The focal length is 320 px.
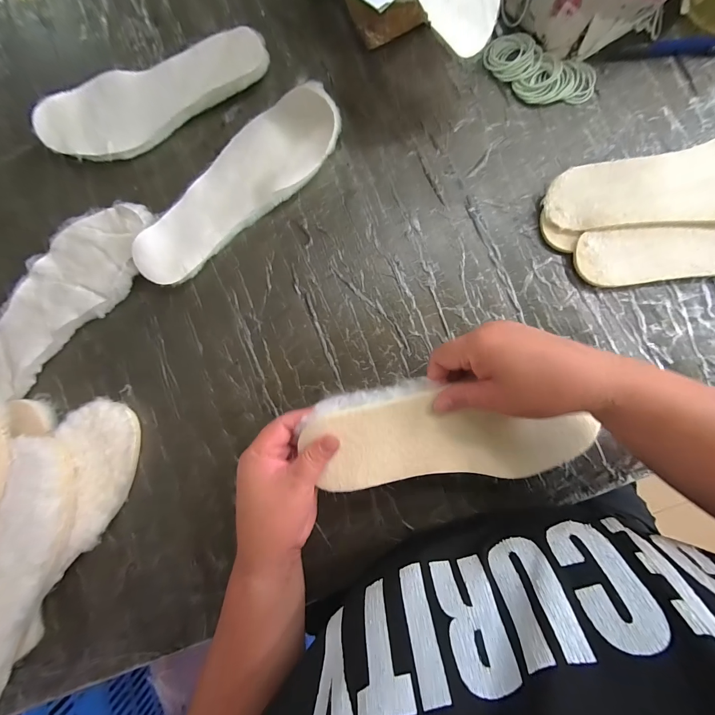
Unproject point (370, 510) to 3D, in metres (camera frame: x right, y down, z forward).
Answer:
(0.013, 0.158, 0.332)

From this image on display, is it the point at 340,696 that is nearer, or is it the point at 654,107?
the point at 340,696

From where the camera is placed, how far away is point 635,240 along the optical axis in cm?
31.7

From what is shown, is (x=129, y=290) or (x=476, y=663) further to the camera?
(x=129, y=290)

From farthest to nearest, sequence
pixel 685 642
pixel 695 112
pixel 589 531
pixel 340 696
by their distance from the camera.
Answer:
pixel 695 112 > pixel 589 531 > pixel 340 696 > pixel 685 642

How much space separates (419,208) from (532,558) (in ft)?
1.082

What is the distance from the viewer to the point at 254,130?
1.173 ft

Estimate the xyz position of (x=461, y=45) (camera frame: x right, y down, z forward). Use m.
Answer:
(0.094, -0.280, 0.288)

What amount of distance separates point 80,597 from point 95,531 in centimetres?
8.2

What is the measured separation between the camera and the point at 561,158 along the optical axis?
0.340 m

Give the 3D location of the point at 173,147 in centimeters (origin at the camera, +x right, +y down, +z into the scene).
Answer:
(-21.7, -24.9, 38.0)

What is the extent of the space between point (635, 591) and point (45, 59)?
765 mm

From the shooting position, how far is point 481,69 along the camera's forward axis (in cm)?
35.3

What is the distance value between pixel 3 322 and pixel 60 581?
29.7cm

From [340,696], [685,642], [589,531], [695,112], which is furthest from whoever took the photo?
[695,112]

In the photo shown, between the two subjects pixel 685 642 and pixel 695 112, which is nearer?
pixel 685 642

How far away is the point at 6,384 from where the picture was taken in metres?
0.365

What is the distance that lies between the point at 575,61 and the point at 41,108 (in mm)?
591

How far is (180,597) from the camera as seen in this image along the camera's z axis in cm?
34.5

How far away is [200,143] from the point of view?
1.243 ft

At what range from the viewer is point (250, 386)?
35.9cm

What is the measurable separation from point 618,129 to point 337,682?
0.532 meters

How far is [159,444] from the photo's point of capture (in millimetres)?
366
